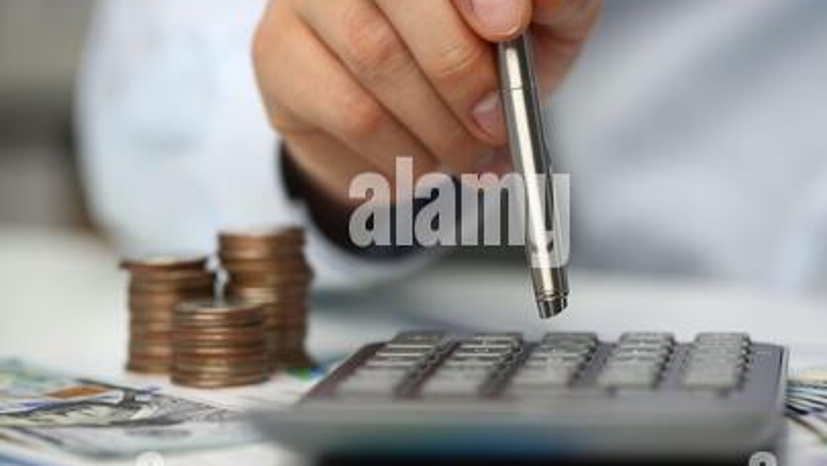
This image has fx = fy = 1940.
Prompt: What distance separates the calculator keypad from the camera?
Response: 19.0 inches

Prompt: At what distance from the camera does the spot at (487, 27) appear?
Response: 21.3 inches

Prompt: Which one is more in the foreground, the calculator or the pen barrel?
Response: The calculator

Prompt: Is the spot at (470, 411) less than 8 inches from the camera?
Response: No

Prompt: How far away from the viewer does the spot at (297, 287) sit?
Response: 23.6 inches

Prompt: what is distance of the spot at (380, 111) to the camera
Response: 23.5 inches

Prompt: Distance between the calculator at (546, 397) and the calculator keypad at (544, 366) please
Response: 1.2 inches

